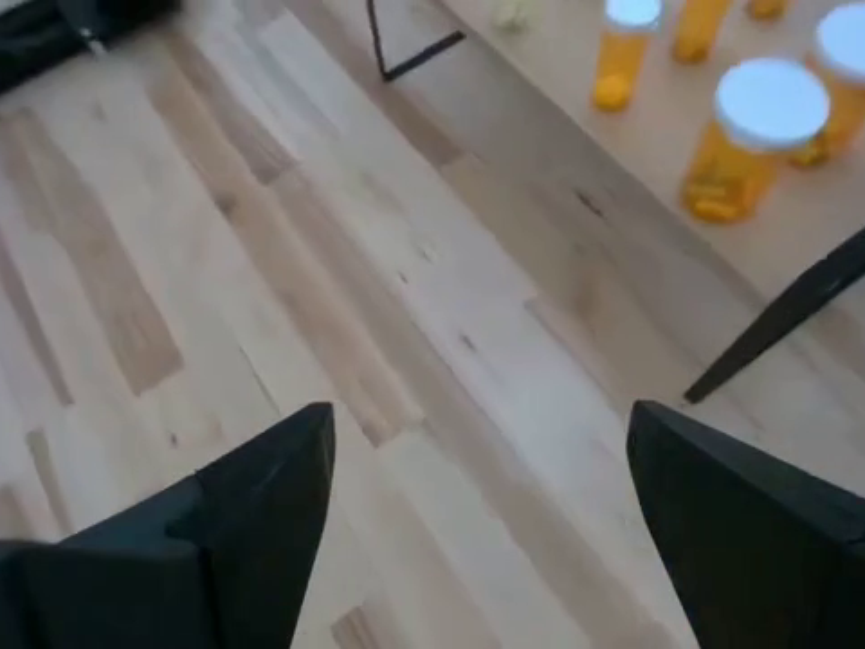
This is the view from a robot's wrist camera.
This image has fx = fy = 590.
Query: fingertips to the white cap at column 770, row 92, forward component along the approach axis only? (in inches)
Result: Moving straight along its axis, the tool tip reaches the level of the white cap at column 770, row 92 after 6.6 inches.
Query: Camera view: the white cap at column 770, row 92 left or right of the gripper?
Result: The side of the gripper that the white cap at column 770, row 92 is on is the right.
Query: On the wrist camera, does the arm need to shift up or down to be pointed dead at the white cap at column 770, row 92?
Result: For pointing at the white cap at column 770, row 92, the required shift in the wrist image is up.
